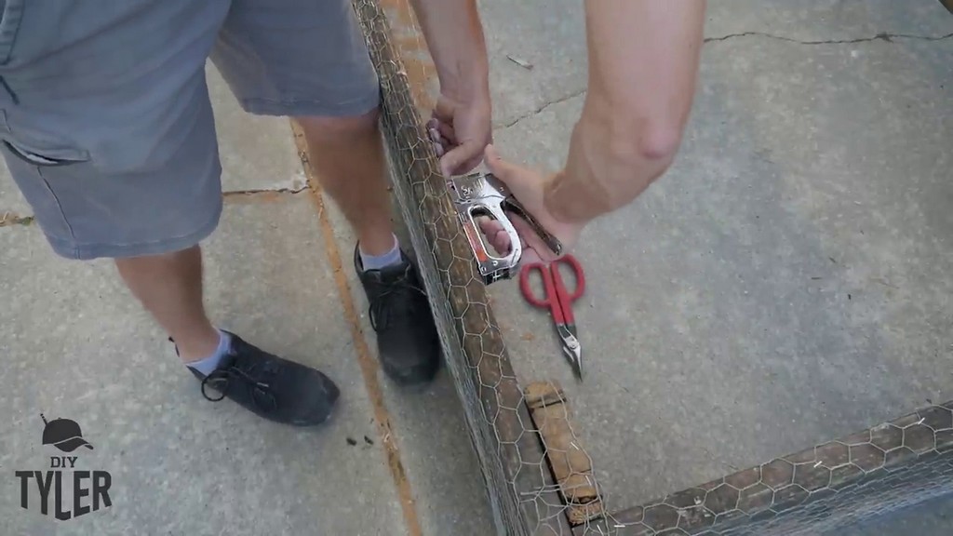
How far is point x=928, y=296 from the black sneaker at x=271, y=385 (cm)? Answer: 114 centimeters.
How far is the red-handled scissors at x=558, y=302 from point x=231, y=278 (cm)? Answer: 57 centimeters.
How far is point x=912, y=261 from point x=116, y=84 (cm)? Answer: 139 centimeters.
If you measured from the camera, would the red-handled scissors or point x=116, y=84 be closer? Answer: Point x=116, y=84.
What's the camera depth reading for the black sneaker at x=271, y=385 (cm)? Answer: 169 centimeters.
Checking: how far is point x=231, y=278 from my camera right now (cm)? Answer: 185 centimeters.
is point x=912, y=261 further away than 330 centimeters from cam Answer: No.
